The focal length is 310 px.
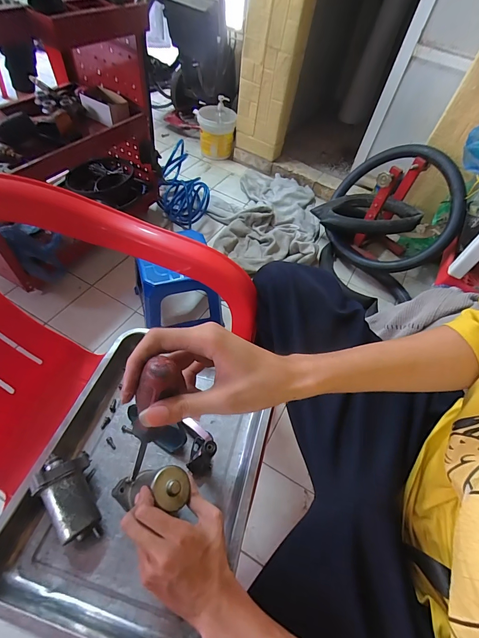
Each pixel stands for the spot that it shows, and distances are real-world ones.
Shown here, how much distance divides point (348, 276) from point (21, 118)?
1.288 metres

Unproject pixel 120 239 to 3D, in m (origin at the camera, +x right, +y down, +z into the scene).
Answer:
(-0.184, -0.123, 0.483)

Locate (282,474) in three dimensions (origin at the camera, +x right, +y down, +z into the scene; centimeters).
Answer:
(11.6, 42.4, 85.5)

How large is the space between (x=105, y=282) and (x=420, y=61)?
149.5 cm

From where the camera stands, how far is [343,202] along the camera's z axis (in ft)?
4.502

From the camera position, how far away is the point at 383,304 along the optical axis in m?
1.290

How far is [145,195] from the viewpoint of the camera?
1.361m

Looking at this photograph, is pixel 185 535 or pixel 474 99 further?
pixel 474 99

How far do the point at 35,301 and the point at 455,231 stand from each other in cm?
154.2

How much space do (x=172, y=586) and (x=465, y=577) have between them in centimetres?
25.3

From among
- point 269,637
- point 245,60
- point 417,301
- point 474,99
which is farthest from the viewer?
point 245,60

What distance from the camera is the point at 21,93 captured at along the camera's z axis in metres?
1.582

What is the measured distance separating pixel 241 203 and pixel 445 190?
91.3cm

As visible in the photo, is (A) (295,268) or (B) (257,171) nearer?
(A) (295,268)

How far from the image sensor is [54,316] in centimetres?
109.0

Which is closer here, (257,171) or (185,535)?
(185,535)

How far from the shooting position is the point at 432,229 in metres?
1.157

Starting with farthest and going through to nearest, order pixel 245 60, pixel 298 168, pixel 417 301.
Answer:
pixel 298 168 > pixel 245 60 > pixel 417 301

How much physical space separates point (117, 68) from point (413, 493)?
146.7cm

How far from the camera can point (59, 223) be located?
44.9 cm

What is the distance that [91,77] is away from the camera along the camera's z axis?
3.916 ft

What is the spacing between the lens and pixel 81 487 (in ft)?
1.329

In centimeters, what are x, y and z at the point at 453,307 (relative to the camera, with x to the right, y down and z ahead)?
(62.0, -3.3, 90.8)
